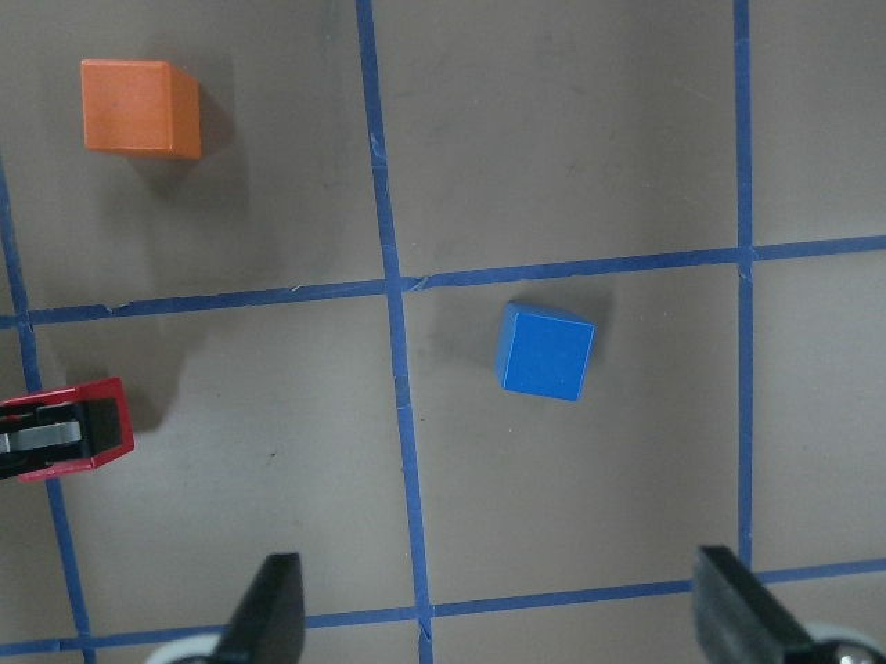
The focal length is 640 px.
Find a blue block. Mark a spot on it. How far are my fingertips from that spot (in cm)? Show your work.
Where the fingertips would meet: at (493, 563), depth ~ 16.0 cm
Blue block: at (546, 345), depth ~ 38.7 cm
Ahead = object depth - fingertip depth = 38.7 - 16.0 = 22.7 cm
Right of the fingertips ~ 4.8 cm
Down from the fingertips ~ -5.0 cm
Total distance = sqrt(ahead**2 + right**2 + down**2) = sqrt(22.7**2 + 4.8**2 + (-5.0)**2) = 23.7 cm
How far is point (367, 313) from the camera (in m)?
0.43
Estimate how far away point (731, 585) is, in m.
0.12
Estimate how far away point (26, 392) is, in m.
0.43
